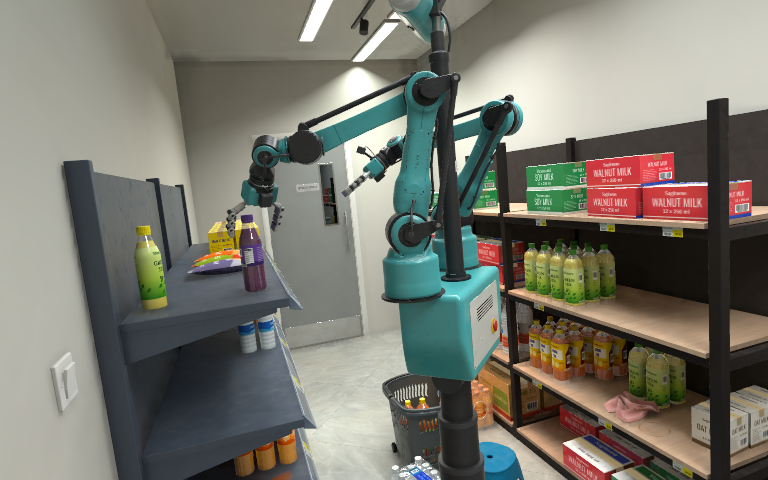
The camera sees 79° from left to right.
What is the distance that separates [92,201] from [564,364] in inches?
83.14

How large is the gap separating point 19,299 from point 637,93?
2.459 meters

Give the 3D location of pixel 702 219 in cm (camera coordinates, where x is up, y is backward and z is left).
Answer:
(6.5, -148.5, -101.7)

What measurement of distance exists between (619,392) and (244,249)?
6.009 ft

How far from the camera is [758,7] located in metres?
1.688

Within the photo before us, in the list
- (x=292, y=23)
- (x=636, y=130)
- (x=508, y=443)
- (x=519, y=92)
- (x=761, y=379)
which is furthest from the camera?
(x=292, y=23)

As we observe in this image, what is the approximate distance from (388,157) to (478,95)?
7.410 ft

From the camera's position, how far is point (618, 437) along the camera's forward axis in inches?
88.20

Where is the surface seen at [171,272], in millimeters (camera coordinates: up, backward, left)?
(-129, -1851, 846)

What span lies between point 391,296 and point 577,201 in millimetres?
1282

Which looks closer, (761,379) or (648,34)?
(761,379)

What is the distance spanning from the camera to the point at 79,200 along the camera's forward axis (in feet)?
3.395

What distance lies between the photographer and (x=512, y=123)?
1309mm

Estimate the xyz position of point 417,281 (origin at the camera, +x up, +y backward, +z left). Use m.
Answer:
(-0.104, -1.162, -0.084)

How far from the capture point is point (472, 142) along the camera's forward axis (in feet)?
12.405

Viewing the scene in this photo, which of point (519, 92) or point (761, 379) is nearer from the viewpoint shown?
point (761, 379)

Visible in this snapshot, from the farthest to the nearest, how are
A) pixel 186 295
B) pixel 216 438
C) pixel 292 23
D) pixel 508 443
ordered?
1. pixel 292 23
2. pixel 508 443
3. pixel 186 295
4. pixel 216 438

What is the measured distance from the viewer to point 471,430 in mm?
1388

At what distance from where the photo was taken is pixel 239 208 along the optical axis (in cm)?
122.1

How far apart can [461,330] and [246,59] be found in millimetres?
3724

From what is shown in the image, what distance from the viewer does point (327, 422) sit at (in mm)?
3034

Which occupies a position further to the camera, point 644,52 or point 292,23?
point 292,23

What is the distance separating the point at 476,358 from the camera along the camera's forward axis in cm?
125.0
